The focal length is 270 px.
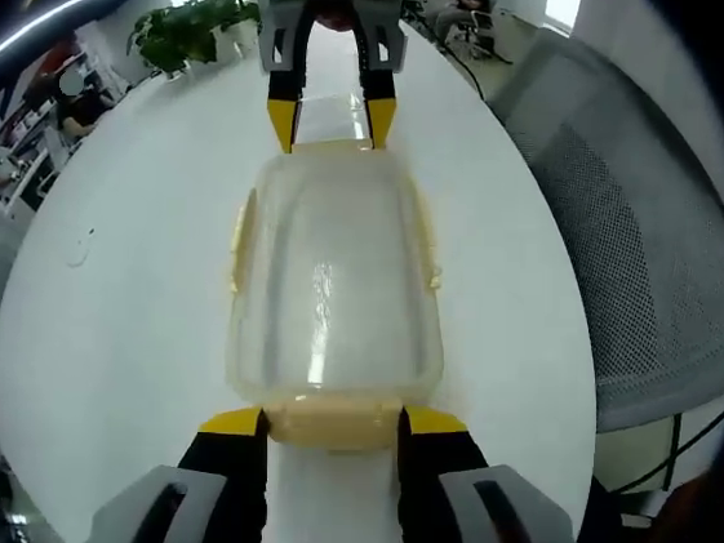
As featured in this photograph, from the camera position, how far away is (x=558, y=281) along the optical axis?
190mm

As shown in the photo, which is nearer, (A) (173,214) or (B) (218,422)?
(B) (218,422)

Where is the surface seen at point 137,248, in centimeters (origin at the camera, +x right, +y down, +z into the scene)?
(-25.1, -2.9, 23.1)

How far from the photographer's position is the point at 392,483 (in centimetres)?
13.3

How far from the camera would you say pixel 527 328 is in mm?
175

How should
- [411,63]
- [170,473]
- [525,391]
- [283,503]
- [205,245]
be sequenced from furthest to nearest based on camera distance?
[411,63], [205,245], [525,391], [283,503], [170,473]

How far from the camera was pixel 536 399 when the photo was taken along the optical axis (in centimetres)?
15.0

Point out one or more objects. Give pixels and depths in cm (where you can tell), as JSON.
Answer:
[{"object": "clear rectangular plastic food container", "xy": [331, 280]}, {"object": "white table", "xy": [133, 252], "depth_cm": 22.9}]

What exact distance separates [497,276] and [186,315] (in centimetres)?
25.3

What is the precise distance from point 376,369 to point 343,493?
0.286 ft

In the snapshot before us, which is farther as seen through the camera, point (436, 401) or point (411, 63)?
point (411, 63)

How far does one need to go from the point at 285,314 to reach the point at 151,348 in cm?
13.7

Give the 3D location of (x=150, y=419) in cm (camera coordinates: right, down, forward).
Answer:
(-17.2, 12.2, 14.9)

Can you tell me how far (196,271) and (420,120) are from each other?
29.8cm

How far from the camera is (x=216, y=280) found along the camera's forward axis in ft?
0.673

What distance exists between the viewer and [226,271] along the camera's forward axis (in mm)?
208

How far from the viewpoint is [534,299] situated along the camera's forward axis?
18.4 cm

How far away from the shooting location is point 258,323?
0.174 meters
